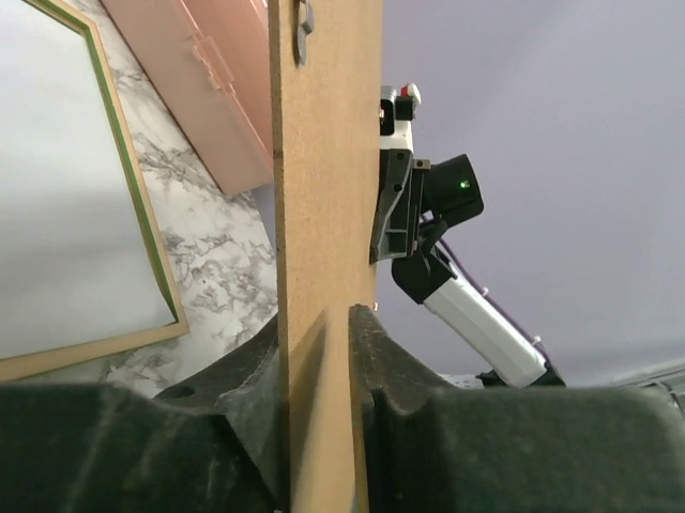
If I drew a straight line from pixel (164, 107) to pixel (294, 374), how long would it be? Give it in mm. Approx. 717 millimeters.
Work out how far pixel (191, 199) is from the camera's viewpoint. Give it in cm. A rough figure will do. Approx. 66 centimeters.
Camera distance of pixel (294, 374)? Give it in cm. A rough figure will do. Approx. 8 centimeters.
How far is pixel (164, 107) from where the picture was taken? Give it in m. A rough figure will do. Approx. 0.68 meters.
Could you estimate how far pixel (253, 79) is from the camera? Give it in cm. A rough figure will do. Approx. 65 centimeters.
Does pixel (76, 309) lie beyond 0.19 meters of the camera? Yep.
